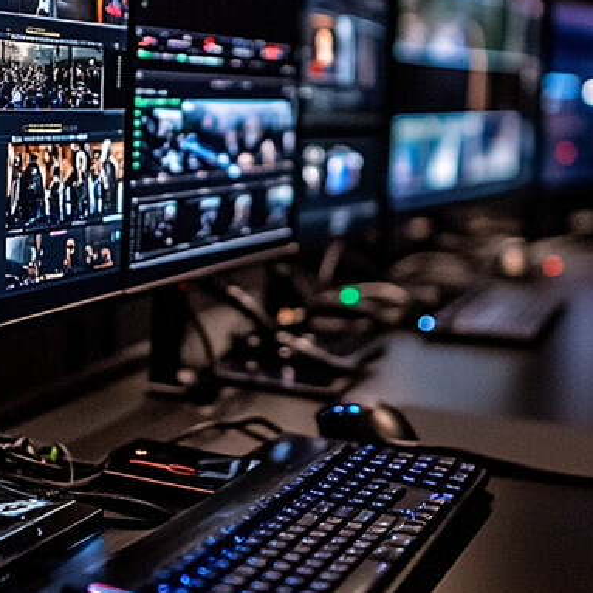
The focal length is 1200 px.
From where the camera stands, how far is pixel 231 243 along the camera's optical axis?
5.22 ft

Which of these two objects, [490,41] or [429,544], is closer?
[429,544]

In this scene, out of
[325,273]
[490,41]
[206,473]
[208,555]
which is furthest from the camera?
[490,41]

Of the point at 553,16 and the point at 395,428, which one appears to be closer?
the point at 395,428

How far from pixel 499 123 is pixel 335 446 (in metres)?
1.91

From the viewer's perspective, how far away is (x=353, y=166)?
212cm

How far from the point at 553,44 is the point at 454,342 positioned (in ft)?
4.92

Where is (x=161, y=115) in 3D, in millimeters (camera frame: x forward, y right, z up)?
(1358, -153, 206)

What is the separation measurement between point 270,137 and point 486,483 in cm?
70

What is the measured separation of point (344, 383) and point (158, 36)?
1.73 ft

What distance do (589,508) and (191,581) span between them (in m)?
0.48

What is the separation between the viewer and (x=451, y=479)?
3.57 feet

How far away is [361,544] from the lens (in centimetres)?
91

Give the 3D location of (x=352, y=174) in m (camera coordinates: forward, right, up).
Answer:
(2.11, 0.10, 0.21)

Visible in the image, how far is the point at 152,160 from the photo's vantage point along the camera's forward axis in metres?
1.35

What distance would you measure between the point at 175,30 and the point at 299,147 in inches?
17.7

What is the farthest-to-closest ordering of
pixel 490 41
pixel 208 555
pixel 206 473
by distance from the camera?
pixel 490 41 → pixel 206 473 → pixel 208 555

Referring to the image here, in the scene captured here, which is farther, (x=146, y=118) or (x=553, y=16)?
(x=553, y=16)

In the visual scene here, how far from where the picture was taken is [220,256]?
1554 mm

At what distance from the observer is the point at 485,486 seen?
114 cm

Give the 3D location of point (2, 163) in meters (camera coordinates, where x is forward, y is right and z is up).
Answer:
(1.07, -0.27, 0.12)

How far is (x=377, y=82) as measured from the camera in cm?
221

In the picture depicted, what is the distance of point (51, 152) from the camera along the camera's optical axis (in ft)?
3.76
